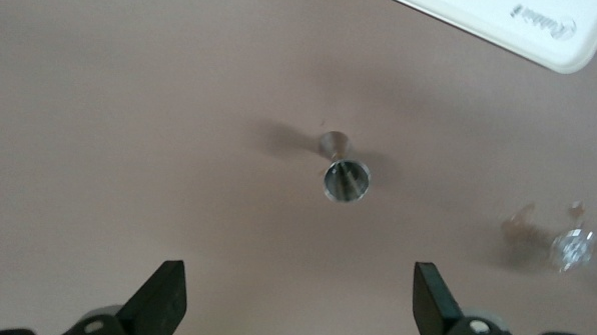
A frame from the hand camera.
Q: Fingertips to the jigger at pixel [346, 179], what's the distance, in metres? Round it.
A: 0.25 metres
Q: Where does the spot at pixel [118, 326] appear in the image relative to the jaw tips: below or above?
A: below
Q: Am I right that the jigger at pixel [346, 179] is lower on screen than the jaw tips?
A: no
